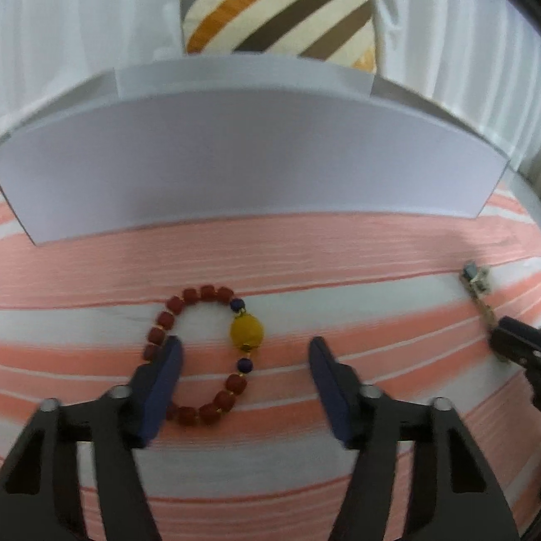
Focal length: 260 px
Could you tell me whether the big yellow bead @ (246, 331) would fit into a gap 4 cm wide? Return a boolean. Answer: true
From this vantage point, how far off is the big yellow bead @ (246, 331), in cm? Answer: 11.9 cm
